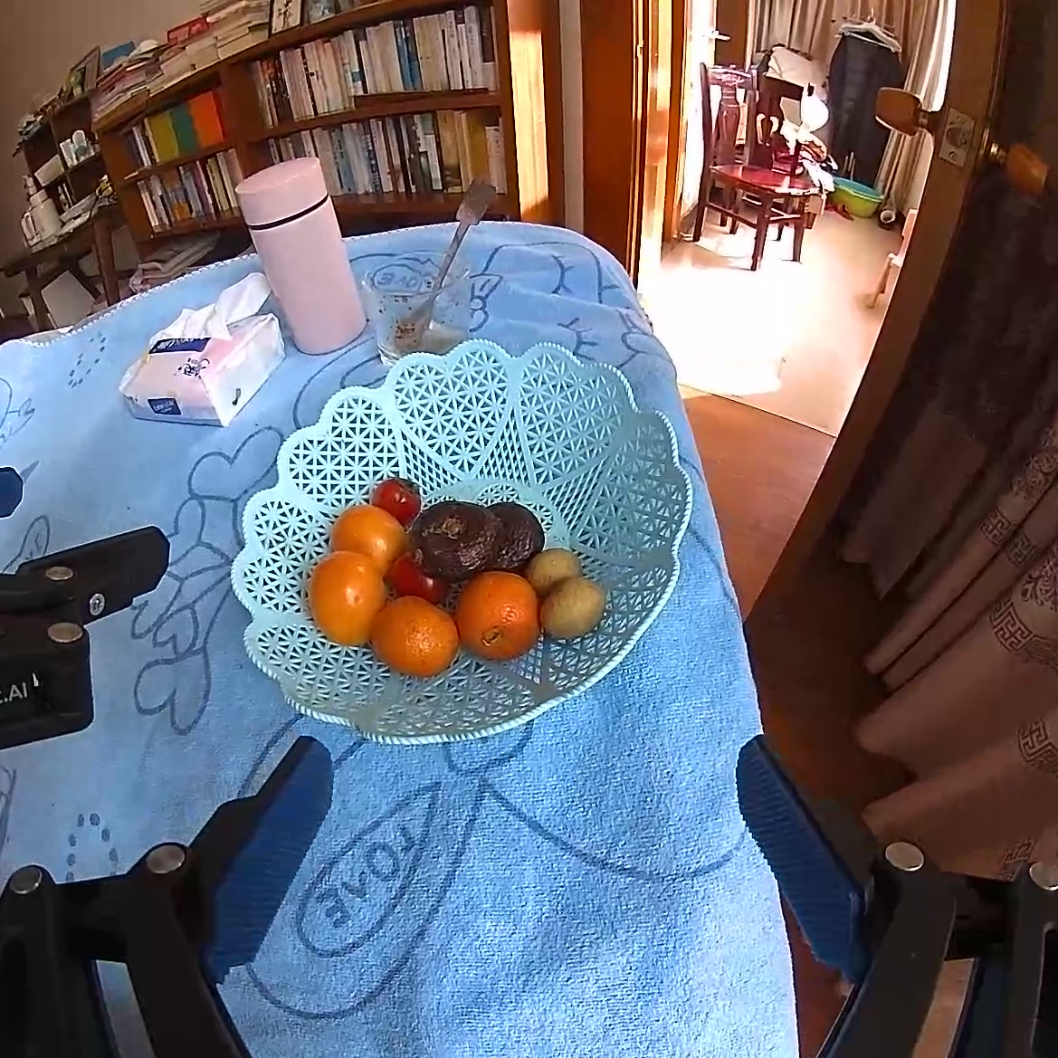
A snug case is made for the pink tumbler and another for the brownish-green round fruit at (573, 606). Which case should the gripper reach for to store the pink tumbler, the bigger box or the smaller box?
=> The bigger box
If the brownish-green round fruit at (573, 606) were slid straight toward the pink tumbler, would it move right or left across the image?
=> Left
In a smallest-to-largest lineup, would putting the brownish-green round fruit at (573, 606) after the pink tumbler be a mistake?
=> Yes
Pushed sideways the long way to the frame's border, which border does the pink tumbler hit, right or left?
=> Right
Viewing this photo on a small screen that starts at the top and scrolls down, which of the brownish-green round fruit at (573, 606) or the pink tumbler comes into view last?
=> The brownish-green round fruit
